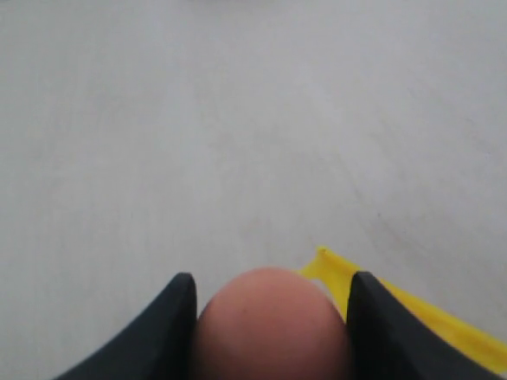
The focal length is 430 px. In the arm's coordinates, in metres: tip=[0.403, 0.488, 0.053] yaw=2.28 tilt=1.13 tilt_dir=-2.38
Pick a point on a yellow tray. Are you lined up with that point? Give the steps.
Yellow tray: at (327, 267)
Going straight down, the gripper lands at: (273, 303)
Error right in the image ≈ 0.019 m
Error up in the image ≈ 0.048 m
Image right, in the arm's axes = (cos(yaw), sin(yaw)) = (cos(2.28), sin(2.28)) = (-0.651, 0.759)
Image up, in the arm's axes = (-sin(yaw), cos(yaw)) = (-0.759, -0.651)
Move = error right · image right + error up · image up = 0.019 · (-0.651, 0.759) + 0.048 · (-0.759, -0.651) = (-0.049, -0.017) m
Target = tip + move = (0.403, 0.488) + (-0.049, -0.017) = (0.354, 0.471) m
Distance to move = √((-0.049)² + (-0.017)²) = 0.052 m
Lined up (within 0.02 m)? 0.052 ≥ 0.02, so no
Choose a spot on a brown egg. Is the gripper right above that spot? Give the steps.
Brown egg: at (272, 352)
Going straight down, the gripper lands at: (273, 303)
Error right in the image ≈ 0.002 m
Error up in the image ≈ -0.024 m
Image right, in the arm's axes = (cos(yaw), sin(yaw)) = (cos(2.28), sin(2.28)) = (-0.651, 0.759)
Image up, in the arm's axes = (-sin(yaw), cos(yaw)) = (-0.759, -0.651)
Move = error right · image right + error up · image up = 0.002 · (-0.651, 0.759) + (-0.024) · (-0.759, -0.651) = (0.017, 0.017) m
Target = tip + move = (0.403, 0.488) + (0.017, 0.017) = (0.420, 0.505) m
Distance to move = √(0.017² + 0.017²) = 0.024 m
Lined up (within 0.02 m)? 0.024 ≥ 0.02, so no
